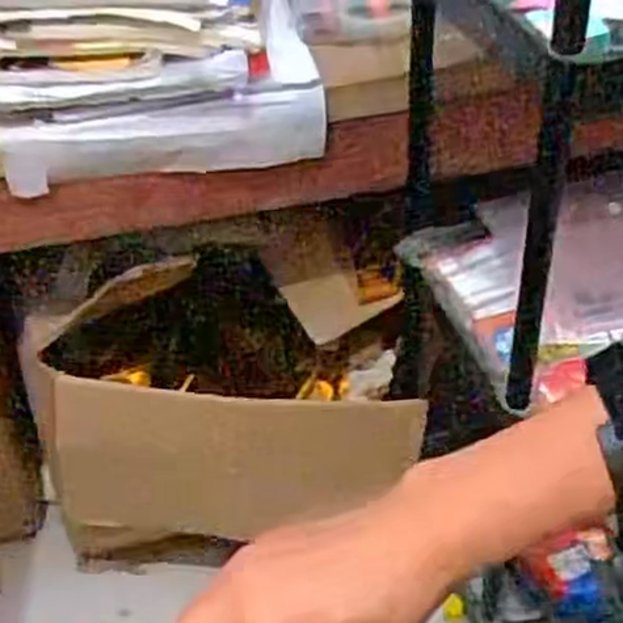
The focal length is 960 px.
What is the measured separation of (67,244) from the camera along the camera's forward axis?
81.4 cm

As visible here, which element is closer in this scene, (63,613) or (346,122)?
(346,122)

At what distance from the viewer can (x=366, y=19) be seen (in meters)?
0.809

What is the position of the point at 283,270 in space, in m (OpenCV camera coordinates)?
(-0.026, -0.039, 0.902)

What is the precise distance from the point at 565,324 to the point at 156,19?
1.305ft

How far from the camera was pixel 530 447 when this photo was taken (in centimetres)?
40.9

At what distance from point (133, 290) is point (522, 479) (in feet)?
1.796

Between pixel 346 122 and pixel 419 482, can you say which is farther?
pixel 346 122

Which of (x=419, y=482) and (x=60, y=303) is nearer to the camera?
(x=419, y=482)

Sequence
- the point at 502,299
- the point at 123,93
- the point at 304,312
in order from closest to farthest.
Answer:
the point at 123,93 < the point at 502,299 < the point at 304,312

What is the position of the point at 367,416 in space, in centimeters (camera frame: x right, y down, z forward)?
(4.9, 9.1, 84.7)

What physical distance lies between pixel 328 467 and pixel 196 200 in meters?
0.269

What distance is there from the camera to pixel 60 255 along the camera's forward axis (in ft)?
2.747

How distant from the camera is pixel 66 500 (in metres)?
0.923

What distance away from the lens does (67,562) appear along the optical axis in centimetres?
101.9

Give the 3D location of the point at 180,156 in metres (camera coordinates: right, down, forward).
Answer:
(-0.106, -0.126, 0.767)

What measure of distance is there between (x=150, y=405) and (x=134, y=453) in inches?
2.25

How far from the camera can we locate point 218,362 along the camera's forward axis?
92.6 centimetres

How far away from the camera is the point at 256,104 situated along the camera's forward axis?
74.8 cm

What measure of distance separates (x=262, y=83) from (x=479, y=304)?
0.828 feet

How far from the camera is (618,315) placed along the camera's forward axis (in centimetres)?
77.8

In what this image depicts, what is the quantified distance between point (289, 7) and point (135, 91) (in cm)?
18.2

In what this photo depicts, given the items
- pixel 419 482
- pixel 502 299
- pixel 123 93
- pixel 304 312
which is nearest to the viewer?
pixel 419 482
